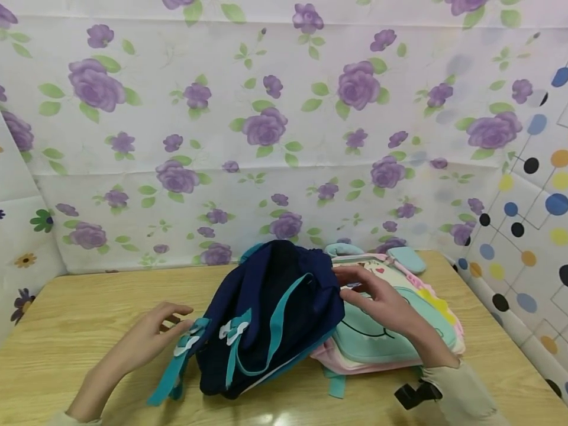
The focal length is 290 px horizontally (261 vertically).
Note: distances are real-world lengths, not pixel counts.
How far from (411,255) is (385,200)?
185 millimetres

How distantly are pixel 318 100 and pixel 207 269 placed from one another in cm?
50.8

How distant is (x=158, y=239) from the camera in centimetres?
68.4

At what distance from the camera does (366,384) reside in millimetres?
515

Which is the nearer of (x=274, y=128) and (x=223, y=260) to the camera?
(x=274, y=128)

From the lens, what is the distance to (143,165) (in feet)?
1.865

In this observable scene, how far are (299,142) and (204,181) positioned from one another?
0.721 ft

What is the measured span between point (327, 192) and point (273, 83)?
27.6 cm

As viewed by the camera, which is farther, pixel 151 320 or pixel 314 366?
pixel 314 366

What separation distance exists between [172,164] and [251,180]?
167 mm

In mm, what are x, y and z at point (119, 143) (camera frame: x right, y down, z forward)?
(-308, -145, 530)

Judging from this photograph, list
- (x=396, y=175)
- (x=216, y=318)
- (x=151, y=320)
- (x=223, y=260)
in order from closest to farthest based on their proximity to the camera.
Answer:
(x=151, y=320)
(x=216, y=318)
(x=396, y=175)
(x=223, y=260)

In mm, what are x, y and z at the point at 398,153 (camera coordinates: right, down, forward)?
(248, -144, 644)

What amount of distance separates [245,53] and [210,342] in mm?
546

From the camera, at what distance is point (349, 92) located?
54.2cm

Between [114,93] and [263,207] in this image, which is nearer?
[114,93]

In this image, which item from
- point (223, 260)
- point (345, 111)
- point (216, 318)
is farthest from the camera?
point (223, 260)

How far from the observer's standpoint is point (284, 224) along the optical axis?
70.8 centimetres

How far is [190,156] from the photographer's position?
578 millimetres

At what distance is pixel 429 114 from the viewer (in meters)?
0.598

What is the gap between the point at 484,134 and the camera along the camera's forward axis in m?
0.606

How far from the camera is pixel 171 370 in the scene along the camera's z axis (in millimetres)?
446

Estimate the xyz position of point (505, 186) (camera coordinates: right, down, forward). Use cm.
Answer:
(44.7, -6.0, 60.7)
